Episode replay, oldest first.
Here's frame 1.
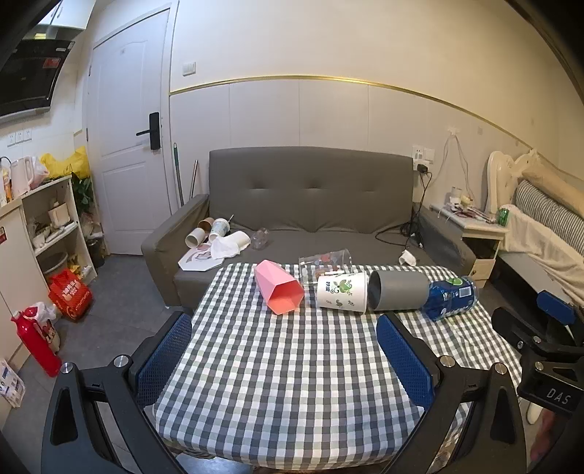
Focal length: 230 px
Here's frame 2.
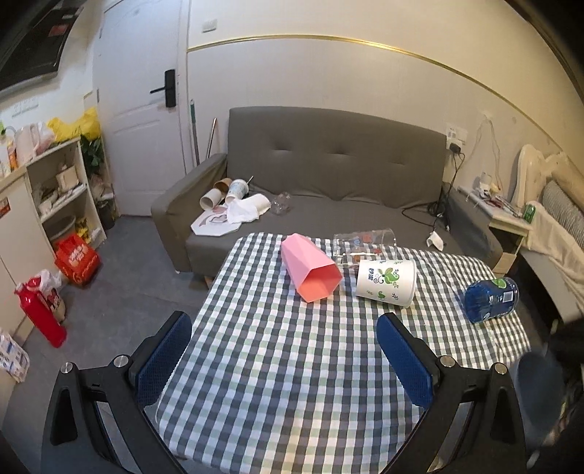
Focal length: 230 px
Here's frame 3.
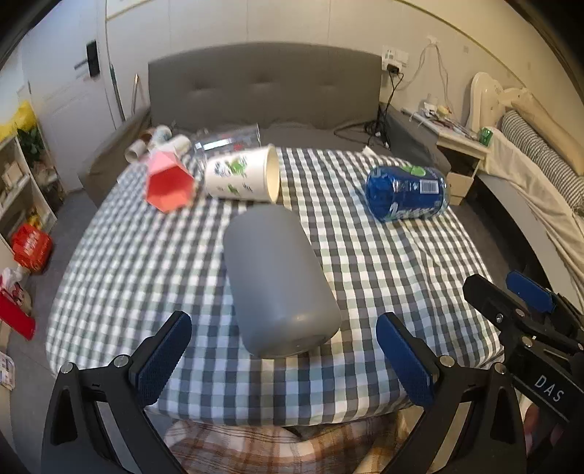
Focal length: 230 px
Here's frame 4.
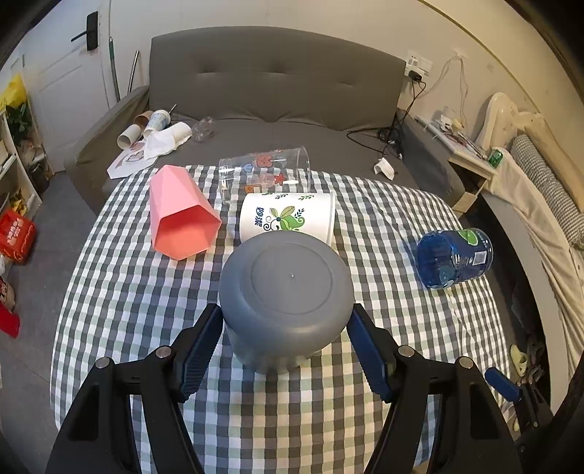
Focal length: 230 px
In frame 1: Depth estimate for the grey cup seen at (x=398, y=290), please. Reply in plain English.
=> The camera sees the grey cup seen at (x=398, y=290) at a depth of 33.4 centimeters.
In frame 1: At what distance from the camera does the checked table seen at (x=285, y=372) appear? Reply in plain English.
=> The checked table seen at (x=285, y=372) is at a depth of 26.7 centimeters.
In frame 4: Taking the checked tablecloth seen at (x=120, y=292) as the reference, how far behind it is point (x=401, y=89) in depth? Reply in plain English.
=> The depth gap between the checked tablecloth seen at (x=120, y=292) and the farther point (x=401, y=89) is 61.7 centimeters.
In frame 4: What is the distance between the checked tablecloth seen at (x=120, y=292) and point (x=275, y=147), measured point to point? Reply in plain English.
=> The actual distance between the checked tablecloth seen at (x=120, y=292) and point (x=275, y=147) is close to 70.2 centimeters.
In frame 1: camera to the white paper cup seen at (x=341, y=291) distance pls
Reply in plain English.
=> Relative to the camera, the white paper cup seen at (x=341, y=291) sits at a depth of 34.5 centimeters.
